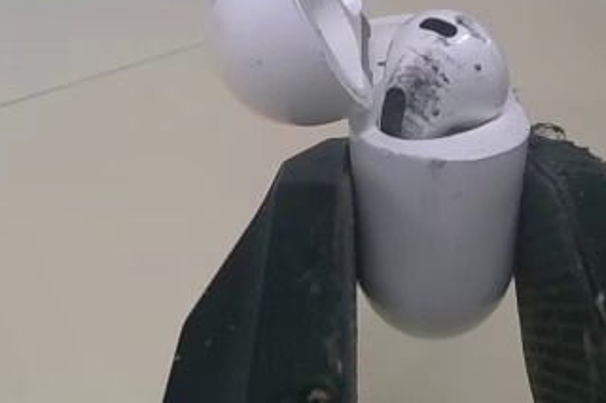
How wide does the earbud at pixel (444,86) measure? Reply in plain English.

It measures about 1.4 cm.

Depth of the earbud at pixel (444,86) from the viewer? Reply in plain English.

That's 7.8 cm.

